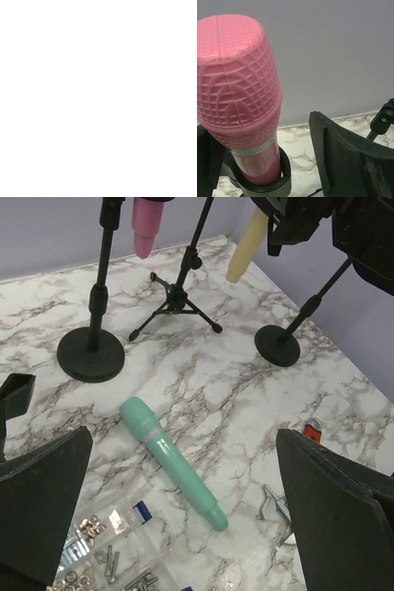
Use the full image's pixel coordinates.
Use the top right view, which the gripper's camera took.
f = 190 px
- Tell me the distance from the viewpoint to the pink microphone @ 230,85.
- 67 mm
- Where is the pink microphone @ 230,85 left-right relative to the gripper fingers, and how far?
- left: 11 mm
